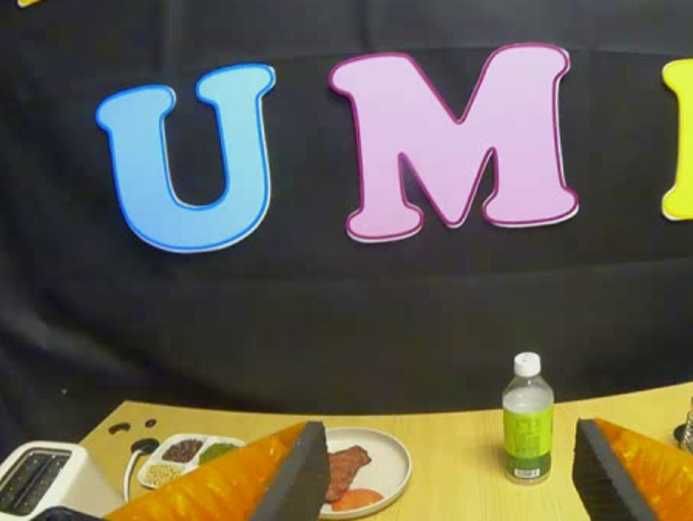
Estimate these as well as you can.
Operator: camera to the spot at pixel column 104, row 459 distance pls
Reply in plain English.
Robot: 70.6 centimetres or so.
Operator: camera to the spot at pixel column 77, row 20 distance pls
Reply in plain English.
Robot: 73.3 centimetres or so.
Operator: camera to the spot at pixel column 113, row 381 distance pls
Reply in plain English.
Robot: 93.6 centimetres or so.
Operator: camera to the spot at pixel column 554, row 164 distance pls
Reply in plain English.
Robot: 67.8 centimetres or so.
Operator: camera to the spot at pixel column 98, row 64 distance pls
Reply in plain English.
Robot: 74.9 centimetres or so.
